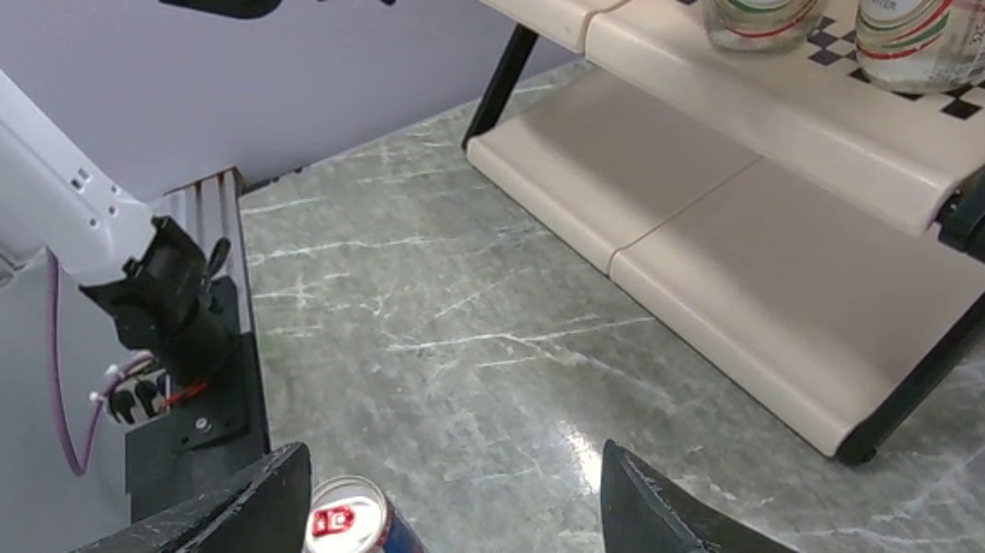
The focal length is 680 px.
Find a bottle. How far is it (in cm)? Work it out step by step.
Location: (762, 9)
Edges: (706, 9), (822, 9)
Size in pixels = 822 - 706 = 116 px
Real size: about 5.7 cm
Distance = focal length * real size / size in pixels = 680 * 5.7 / 116 = 33.4 cm
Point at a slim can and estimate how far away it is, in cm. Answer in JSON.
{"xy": [362, 543], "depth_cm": 35.1}
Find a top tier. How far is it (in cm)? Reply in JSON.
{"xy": [893, 155], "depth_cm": 29.1}
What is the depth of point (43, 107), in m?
0.705
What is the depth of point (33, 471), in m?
0.606
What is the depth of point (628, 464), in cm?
12.5
